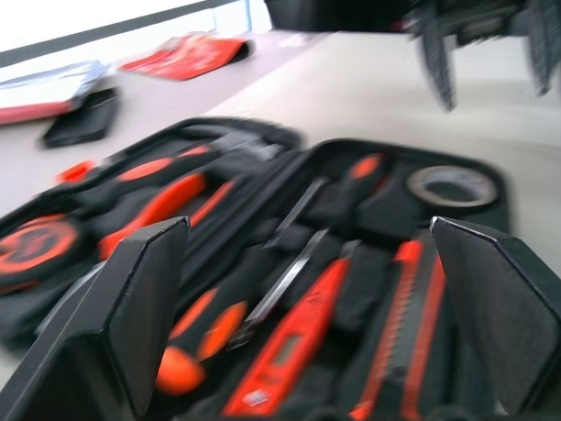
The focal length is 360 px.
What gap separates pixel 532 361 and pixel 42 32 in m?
1.109

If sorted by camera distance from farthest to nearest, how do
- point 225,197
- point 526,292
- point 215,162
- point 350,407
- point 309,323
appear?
1. point 215,162
2. point 225,197
3. point 309,323
4. point 350,407
5. point 526,292

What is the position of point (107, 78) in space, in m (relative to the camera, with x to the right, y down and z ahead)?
(-0.312, -0.239, 0.652)

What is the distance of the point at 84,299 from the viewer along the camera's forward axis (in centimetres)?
6.2

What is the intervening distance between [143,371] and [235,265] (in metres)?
0.130

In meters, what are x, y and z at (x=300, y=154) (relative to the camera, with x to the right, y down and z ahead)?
(0.015, -0.044, 0.286)

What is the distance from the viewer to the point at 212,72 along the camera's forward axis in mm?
620

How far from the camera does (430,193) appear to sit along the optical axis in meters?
0.240

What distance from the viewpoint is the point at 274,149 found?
1.010 ft

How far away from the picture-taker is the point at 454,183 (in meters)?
0.249

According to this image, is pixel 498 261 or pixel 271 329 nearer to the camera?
pixel 498 261

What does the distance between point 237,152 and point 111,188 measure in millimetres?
104

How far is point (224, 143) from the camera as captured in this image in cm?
32.4

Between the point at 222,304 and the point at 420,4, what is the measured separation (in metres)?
0.201

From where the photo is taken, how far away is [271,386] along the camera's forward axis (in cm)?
13.9

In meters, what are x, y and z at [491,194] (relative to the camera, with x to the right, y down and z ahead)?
(0.137, -0.010, 0.233)

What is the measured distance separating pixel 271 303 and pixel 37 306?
0.405 feet

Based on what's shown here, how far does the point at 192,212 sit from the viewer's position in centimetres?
24.4

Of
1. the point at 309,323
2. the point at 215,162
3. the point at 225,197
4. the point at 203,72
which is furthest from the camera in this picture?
the point at 203,72

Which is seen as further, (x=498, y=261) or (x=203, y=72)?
(x=203, y=72)

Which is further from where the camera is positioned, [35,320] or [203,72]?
[203,72]

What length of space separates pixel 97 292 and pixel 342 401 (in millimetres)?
115

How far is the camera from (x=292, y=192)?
25.5 centimetres
